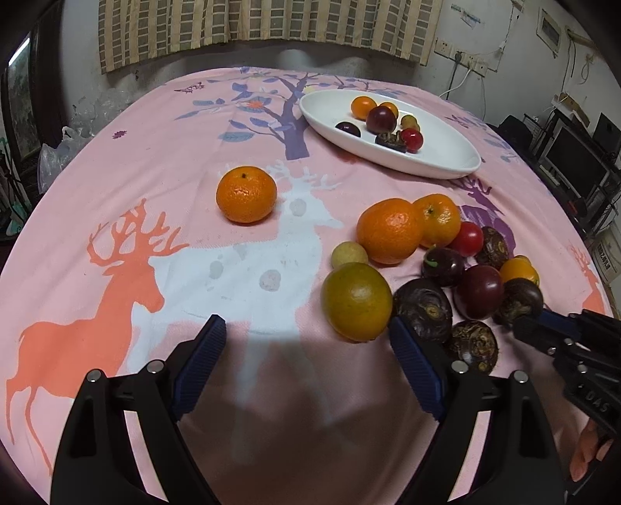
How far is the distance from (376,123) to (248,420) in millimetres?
321

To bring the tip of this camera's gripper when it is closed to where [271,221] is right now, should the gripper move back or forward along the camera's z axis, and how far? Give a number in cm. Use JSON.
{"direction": "forward", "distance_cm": 4.3}

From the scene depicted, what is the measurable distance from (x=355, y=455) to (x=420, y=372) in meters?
0.06

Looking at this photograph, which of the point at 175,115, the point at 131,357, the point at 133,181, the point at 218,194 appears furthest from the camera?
the point at 175,115

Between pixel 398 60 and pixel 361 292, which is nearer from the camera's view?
pixel 361 292

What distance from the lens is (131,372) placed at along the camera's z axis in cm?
9.4

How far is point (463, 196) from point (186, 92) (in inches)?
19.72

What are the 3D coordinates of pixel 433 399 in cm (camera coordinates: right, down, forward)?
(4.2, 4.8, 6.1)

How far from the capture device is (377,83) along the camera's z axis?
47.9 cm

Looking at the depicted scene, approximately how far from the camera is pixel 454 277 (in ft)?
0.41

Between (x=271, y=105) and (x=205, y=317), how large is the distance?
33.6 cm

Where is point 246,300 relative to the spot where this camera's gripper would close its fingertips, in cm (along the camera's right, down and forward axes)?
(-3.5, -0.9, 0.3)

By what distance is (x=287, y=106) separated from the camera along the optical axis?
0.33 meters

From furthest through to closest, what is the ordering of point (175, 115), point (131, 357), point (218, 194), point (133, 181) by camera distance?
point (175, 115), point (133, 181), point (218, 194), point (131, 357)

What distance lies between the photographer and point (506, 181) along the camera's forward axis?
28.5 centimetres

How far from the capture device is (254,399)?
10.0 cm

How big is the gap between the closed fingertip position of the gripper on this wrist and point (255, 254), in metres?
0.05

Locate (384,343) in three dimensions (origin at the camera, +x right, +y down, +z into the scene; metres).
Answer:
(0.044, 0.050, 0.124)

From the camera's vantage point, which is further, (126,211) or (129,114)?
(129,114)

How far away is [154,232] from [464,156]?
37.3cm

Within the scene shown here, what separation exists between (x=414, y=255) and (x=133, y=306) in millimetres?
194

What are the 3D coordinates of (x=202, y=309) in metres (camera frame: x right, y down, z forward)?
(-0.060, 0.031, 0.126)

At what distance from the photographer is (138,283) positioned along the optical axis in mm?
125

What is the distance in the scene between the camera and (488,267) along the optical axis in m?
0.13

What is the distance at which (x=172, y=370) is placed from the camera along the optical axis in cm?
6.9

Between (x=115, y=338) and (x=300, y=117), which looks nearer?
(x=115, y=338)

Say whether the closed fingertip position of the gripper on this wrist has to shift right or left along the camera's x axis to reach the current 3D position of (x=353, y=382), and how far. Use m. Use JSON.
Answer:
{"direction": "right", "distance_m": 0.024}
